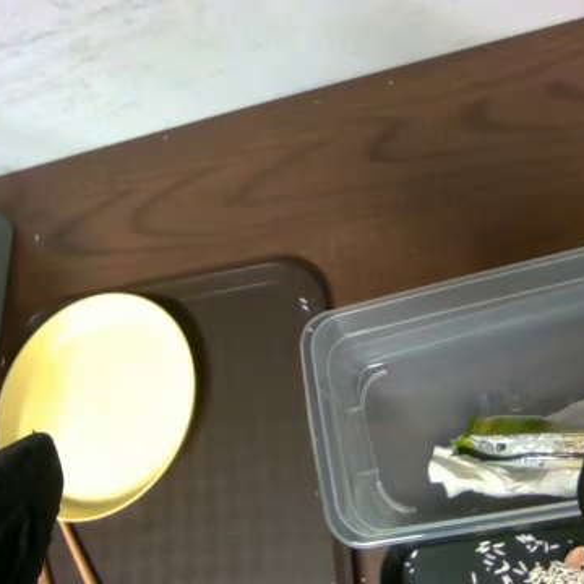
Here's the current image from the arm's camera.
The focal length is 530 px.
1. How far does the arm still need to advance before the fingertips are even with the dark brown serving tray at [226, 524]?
20.8 centimeters
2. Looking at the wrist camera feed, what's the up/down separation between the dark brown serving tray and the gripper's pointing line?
24.7 centimeters down
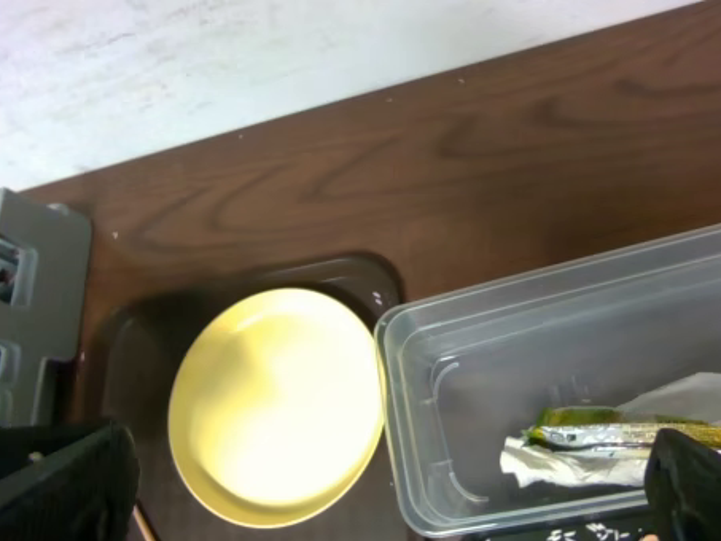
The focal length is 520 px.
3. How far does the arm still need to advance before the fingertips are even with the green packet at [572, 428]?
19.0 centimeters
